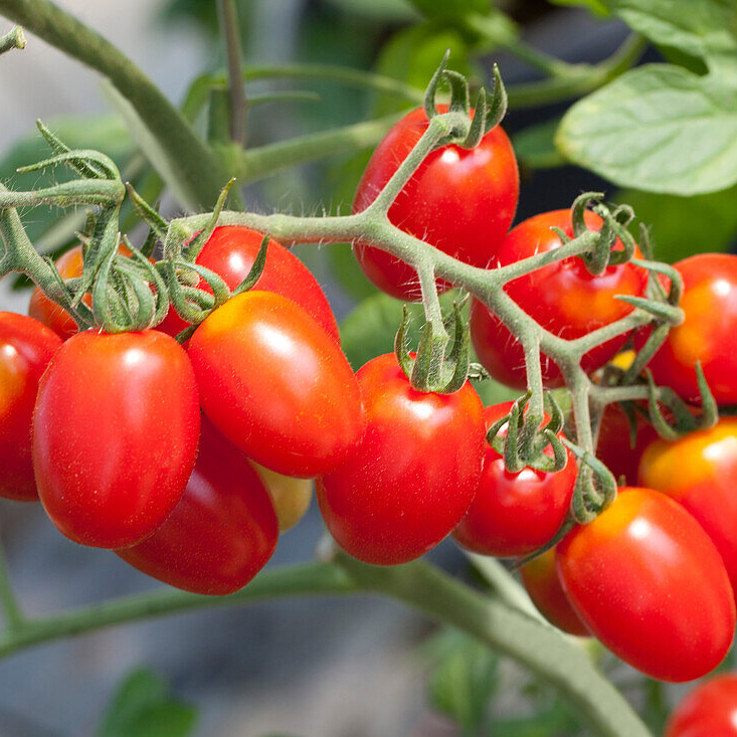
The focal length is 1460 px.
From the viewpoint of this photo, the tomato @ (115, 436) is 24.8 cm away.
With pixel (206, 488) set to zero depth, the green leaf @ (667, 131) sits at 8.1 cm.
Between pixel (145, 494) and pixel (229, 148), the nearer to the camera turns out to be pixel (145, 494).
